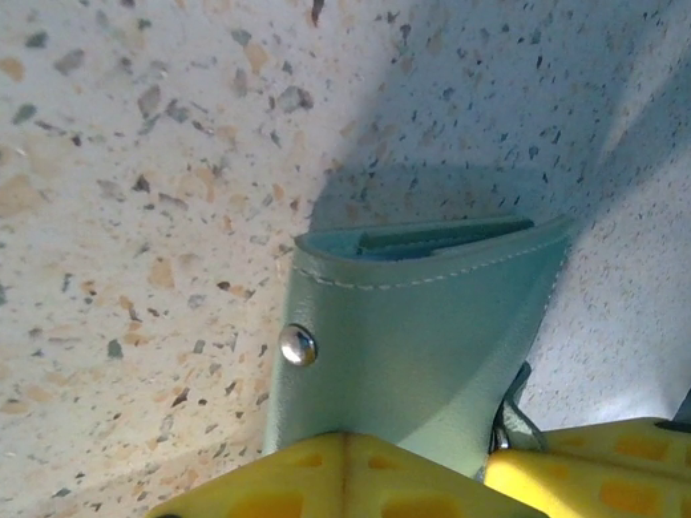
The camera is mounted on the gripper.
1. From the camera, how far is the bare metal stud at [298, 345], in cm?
The camera is 7.9 centimetres from the bare metal stud at [298, 345].
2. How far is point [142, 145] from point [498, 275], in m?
My estimate is 0.069 metres.
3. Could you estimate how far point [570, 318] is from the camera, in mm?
186 millimetres from the camera.
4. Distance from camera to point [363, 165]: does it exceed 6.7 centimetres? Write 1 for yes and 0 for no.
1
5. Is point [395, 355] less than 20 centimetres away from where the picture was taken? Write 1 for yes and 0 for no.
1
